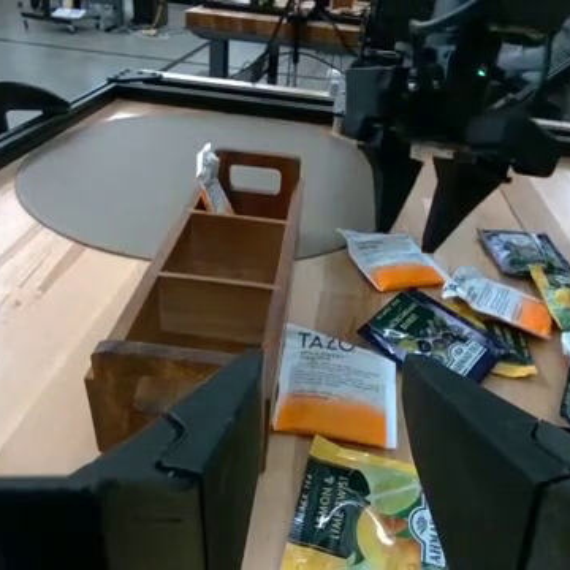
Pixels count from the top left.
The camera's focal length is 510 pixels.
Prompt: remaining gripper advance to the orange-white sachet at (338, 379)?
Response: Approx. 17.1 centimeters.

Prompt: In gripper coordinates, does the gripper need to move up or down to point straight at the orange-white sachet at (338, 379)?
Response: Down.

